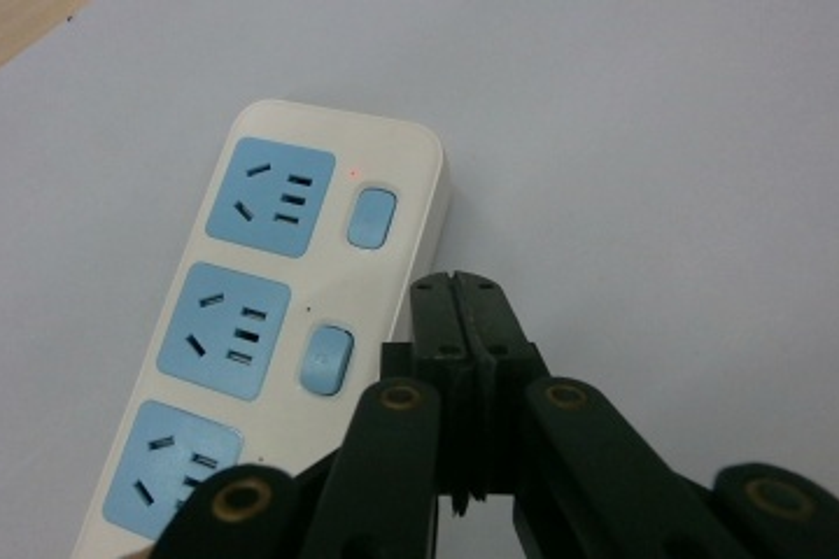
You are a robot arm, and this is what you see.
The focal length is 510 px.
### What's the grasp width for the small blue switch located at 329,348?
About 0.5 in.

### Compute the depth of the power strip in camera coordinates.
About 5.7 in.

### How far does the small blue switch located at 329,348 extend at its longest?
About 0.7 in.

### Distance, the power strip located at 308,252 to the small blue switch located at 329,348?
About 1.1 in.

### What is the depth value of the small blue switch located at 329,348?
About 5.4 in.

